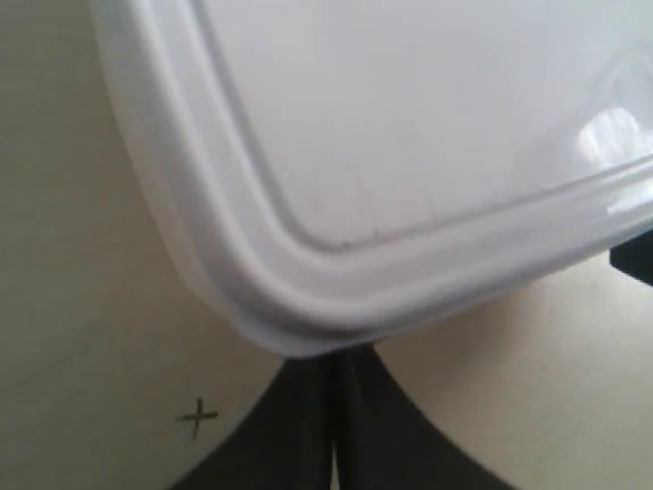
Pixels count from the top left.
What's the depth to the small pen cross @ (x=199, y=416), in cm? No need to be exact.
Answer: 15 cm.
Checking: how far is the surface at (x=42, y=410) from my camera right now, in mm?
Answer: 135 mm.
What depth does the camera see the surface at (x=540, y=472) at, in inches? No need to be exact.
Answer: 7 in.
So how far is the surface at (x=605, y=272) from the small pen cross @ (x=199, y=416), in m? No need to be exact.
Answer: 0.16 m.
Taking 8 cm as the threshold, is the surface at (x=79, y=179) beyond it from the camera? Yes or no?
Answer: Yes.
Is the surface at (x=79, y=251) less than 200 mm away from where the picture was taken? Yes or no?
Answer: Yes.
